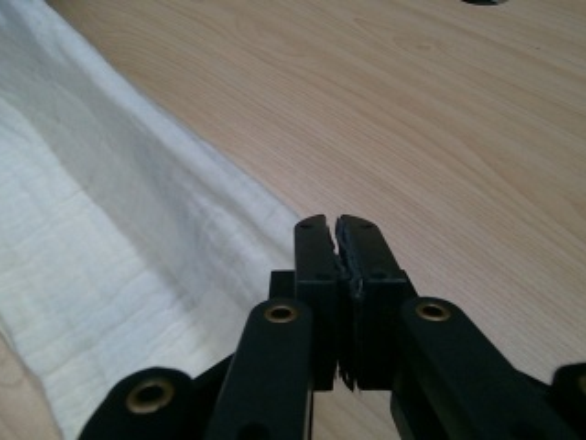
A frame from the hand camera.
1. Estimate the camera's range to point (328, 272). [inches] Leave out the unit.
3.1
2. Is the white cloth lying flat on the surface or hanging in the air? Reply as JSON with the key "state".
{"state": "lying flat"}
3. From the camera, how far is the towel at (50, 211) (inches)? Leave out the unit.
8.2
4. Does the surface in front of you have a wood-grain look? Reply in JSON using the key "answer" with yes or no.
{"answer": "yes"}
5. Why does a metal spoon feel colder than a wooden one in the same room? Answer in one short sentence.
Metal conducts heat away from your hand faster than wood does.
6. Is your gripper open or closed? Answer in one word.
Closed
